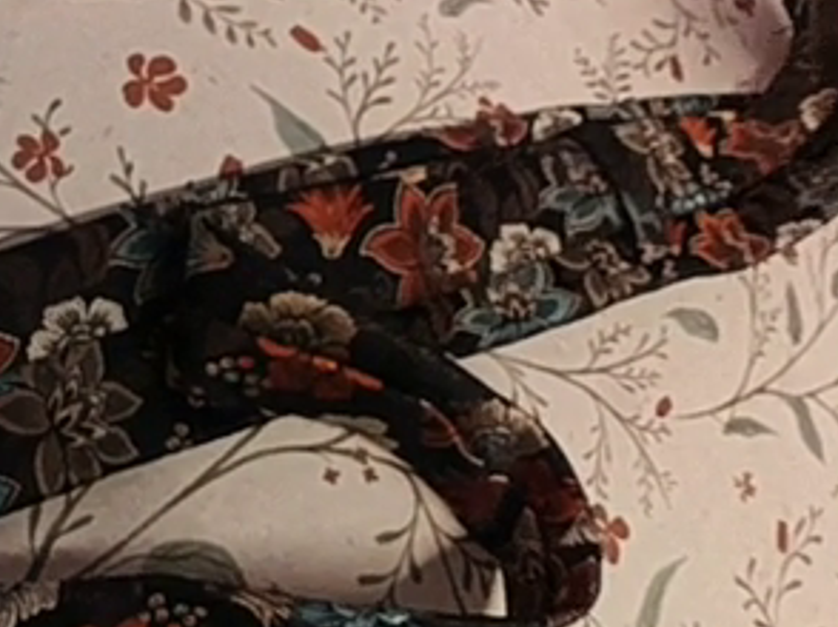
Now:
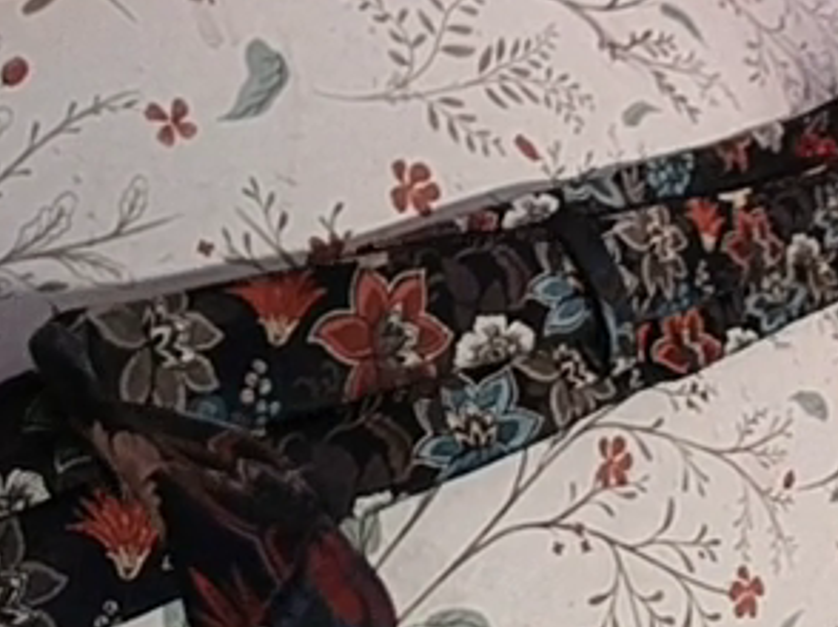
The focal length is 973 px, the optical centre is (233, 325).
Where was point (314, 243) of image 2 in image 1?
[21, 140]
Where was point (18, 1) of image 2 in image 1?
out of view
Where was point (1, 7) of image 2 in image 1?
out of view
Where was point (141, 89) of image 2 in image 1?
out of view
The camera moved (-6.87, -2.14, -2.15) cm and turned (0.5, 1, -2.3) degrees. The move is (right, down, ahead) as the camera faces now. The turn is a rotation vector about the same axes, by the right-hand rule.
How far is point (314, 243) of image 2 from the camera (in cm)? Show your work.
In image 1: (21, 140)
Lens distortion: small
With the camera's turn undone = (21, 140) rotated by (-0.5, -1, 2.3) degrees = (11, 139)
Parallax in x = 11 − 314 = -303 px
Pixels from centre = 11 − 233 = -222 px
Depth = (focal length × move right − pixels from centre × move ahead) / parallax = (973 × (-6.87) − (-222) × (-2.15)) / (-303) = (-6684.51 − 477.3) / (-303) = -7161.81 / (-303) = 23.6 cm
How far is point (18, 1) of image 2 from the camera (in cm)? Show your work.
In image 1: out of view, so can't triangulate
Depth ≈ 21.5 cm
